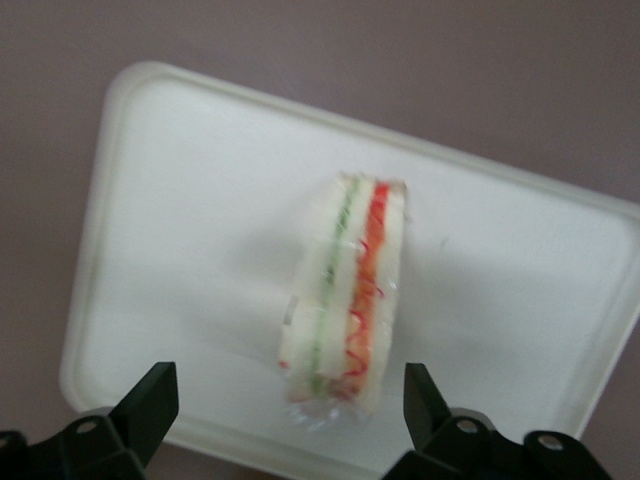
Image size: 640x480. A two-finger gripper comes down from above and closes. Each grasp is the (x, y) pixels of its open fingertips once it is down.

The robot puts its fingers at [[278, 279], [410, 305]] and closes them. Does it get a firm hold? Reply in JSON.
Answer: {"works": true}

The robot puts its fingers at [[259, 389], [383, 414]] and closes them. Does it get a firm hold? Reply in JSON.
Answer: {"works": false, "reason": "slips"}

